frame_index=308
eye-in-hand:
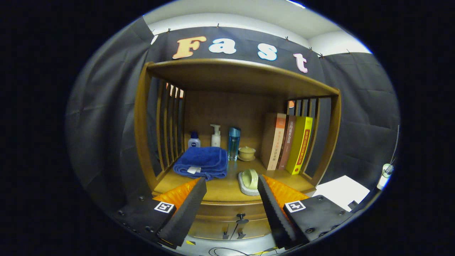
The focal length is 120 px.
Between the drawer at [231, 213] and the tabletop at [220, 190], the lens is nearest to the drawer.
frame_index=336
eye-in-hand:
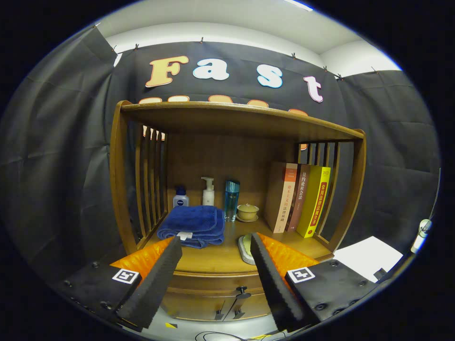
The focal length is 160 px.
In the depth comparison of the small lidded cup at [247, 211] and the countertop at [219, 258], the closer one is the countertop.
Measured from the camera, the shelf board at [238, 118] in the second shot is 324 mm away.
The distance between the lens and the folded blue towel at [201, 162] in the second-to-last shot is 389 mm.
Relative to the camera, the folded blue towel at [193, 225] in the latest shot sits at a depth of 408 mm.
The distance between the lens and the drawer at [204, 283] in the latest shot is 256 mm.
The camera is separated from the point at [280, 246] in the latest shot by 106 mm.
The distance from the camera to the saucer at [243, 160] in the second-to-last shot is 551 mm.
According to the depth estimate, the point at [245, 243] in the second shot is 377 mm from the camera.
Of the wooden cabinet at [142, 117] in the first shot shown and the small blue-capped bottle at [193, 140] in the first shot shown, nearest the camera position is the wooden cabinet.
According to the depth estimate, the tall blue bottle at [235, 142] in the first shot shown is 551 mm from the camera.
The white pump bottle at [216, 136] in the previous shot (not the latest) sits 558 mm from the camera.
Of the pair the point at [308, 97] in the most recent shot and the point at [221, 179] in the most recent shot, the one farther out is the point at [308, 97] in the most recent shot.
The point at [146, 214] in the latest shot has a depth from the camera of 377 mm.
